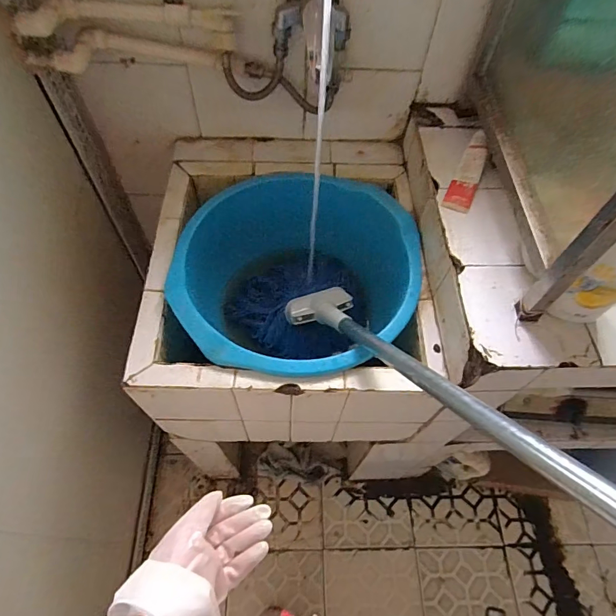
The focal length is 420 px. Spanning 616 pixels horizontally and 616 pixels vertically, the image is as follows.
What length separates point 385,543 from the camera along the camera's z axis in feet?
3.94

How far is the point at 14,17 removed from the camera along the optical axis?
56.9cm

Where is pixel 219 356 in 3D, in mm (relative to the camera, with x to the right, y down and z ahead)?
(-126, 68, 594)

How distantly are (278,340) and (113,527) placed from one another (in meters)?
0.60

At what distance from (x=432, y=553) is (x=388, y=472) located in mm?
241

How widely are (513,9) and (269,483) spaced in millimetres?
1199

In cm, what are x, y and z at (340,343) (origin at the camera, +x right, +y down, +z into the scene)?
(5.8, 6.4, 74.7)

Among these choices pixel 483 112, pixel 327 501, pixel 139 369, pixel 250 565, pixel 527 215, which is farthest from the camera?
pixel 327 501

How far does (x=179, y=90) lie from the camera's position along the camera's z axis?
765mm

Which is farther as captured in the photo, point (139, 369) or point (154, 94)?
point (154, 94)

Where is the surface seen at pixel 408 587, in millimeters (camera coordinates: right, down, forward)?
(276, 766, 1146)

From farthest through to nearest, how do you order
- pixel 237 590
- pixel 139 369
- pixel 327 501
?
1. pixel 327 501
2. pixel 237 590
3. pixel 139 369

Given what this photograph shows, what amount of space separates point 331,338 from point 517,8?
0.56 meters

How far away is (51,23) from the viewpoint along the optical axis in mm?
589

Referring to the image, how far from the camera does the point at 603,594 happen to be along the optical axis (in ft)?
3.82

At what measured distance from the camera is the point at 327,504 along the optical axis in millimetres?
1225

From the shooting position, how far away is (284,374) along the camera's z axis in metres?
0.59

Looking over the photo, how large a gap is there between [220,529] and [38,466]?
0.40 meters

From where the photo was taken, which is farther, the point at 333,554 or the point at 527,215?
the point at 333,554

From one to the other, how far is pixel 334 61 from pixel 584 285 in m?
0.51

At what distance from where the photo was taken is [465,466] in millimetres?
1189

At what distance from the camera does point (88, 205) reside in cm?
80.6

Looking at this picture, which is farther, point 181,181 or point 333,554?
point 333,554
